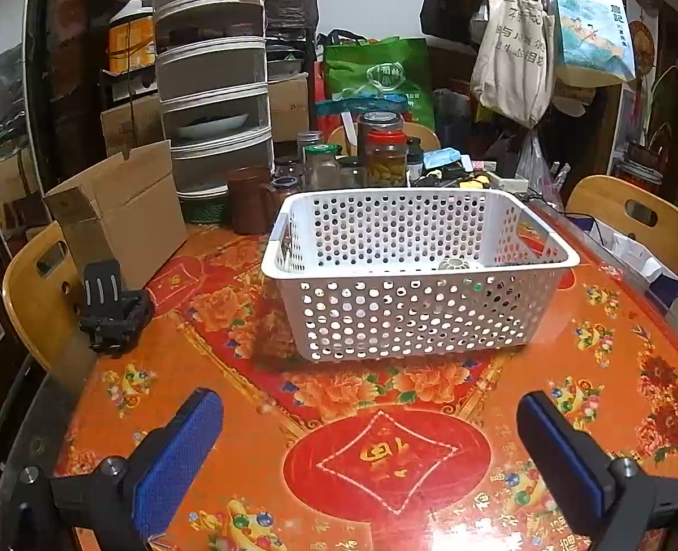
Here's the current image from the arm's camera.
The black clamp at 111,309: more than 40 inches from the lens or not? No.
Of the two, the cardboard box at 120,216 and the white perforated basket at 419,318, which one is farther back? The cardboard box.
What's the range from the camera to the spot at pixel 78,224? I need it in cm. Approximately 40.3 centimeters.
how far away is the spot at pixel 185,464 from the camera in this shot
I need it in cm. Approximately 8.3 centimeters.
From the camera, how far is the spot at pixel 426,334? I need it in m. Approximately 0.326 meters.
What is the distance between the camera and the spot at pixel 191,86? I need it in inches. Approximately 21.9 inches.
